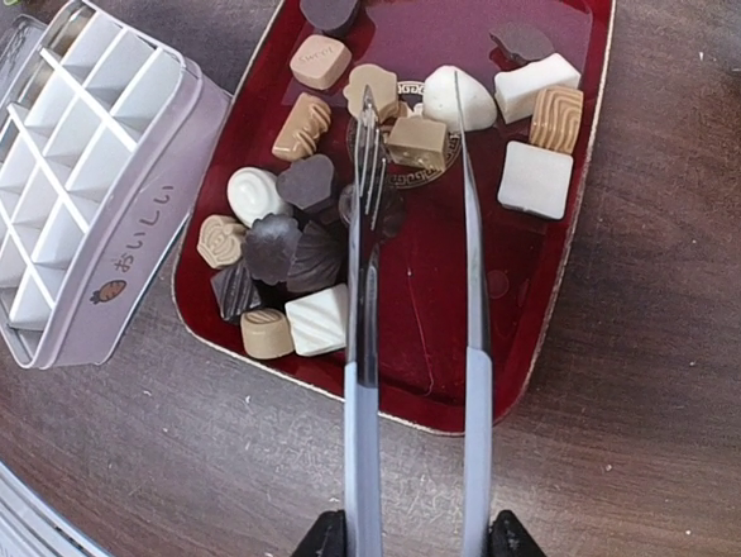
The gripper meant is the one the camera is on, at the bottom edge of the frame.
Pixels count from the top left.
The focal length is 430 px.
The picture puts the red tray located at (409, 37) at a depth of 19.1 centimeters.
Along where the gripper points, the separation between its tips and the white divided tin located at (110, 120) is 12.0 centimeters.
The approach depth from the fingertips to the chocolate located at (271, 243) is about 10.7 centimeters.
